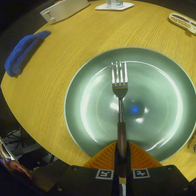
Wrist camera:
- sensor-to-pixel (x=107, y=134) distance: 147 millimeters.
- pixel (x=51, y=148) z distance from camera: 188 millimeters.
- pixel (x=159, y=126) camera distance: 127 millimeters.
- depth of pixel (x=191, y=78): 125 millimeters.
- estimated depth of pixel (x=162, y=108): 130 millimeters.
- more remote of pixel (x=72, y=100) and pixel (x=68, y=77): Pixel (x=68, y=77).
